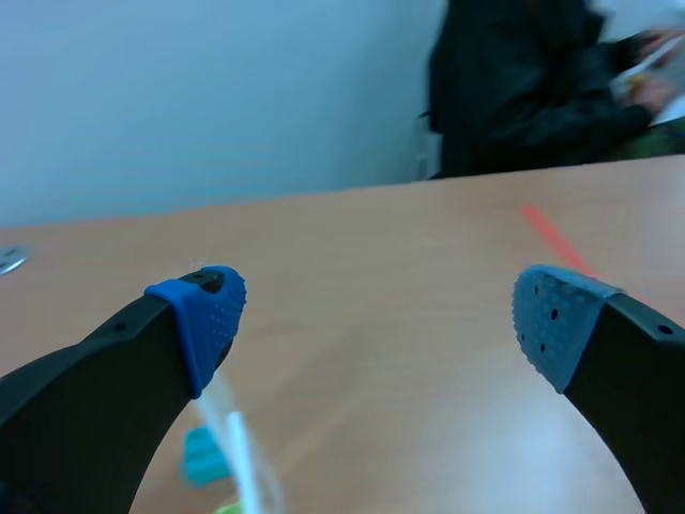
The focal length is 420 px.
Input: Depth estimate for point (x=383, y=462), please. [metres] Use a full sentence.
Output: The distance between the lens and point (x=383, y=462) is 0.288 m.
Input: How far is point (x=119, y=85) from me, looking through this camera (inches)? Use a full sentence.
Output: From the lens, point (x=119, y=85) is about 27.2 in away.
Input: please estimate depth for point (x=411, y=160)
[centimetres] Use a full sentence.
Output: From the viewpoint of this photo, point (x=411, y=160) is 111.8 cm away.
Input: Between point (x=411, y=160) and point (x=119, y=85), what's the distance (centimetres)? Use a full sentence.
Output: In the real scene, point (x=411, y=160) and point (x=119, y=85) are separated by 69.6 cm, point to point.
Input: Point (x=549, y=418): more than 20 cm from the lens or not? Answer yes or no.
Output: Yes.
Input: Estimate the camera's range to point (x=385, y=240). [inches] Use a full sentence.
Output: Point (x=385, y=240) sits 19.2 in from the camera.
